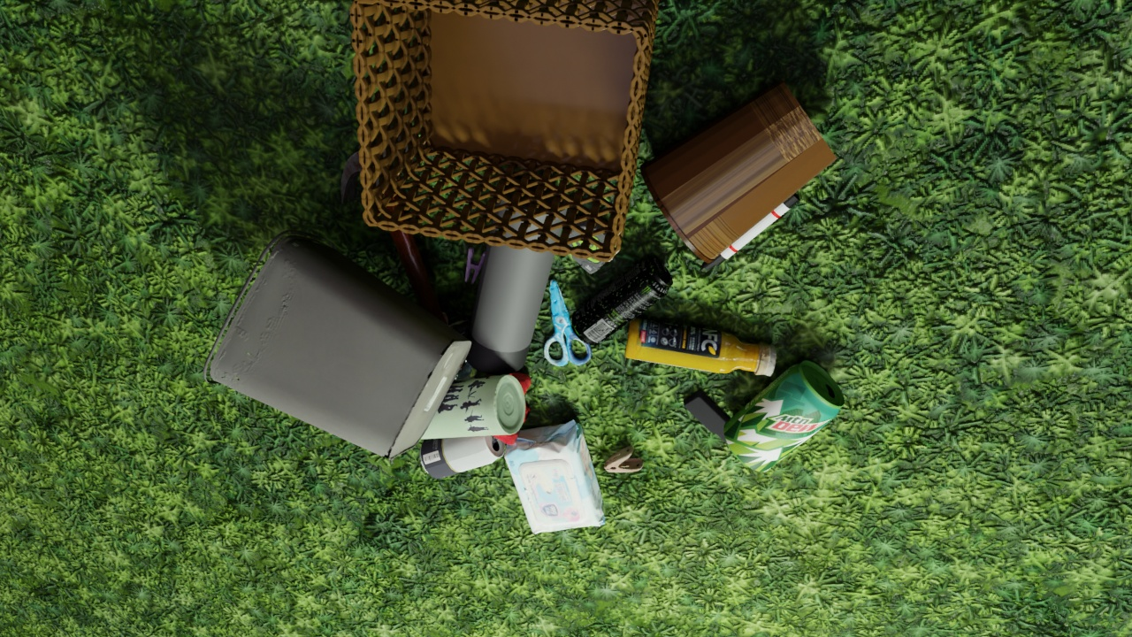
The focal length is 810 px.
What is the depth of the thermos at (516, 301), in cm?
100.2
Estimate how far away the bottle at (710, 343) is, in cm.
103.1
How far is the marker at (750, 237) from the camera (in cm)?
95.5
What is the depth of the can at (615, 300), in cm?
101.2
